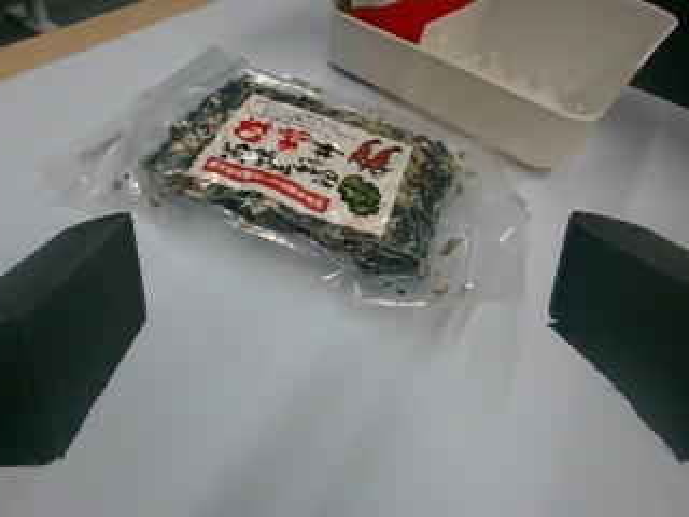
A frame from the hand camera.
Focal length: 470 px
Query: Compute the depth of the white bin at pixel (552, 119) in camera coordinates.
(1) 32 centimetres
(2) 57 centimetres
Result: (1)
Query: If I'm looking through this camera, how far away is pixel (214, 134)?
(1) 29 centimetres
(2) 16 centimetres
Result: (1)
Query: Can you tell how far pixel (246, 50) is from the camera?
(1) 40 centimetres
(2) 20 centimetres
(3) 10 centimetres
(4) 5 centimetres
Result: (1)
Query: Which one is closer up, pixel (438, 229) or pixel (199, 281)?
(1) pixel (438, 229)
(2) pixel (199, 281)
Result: (2)
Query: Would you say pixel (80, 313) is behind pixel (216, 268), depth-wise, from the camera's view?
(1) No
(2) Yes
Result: (1)
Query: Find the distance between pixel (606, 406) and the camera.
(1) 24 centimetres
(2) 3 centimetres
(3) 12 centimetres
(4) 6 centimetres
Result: (1)
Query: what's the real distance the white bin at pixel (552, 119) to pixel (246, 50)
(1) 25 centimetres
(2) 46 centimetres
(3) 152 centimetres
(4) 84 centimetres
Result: (1)
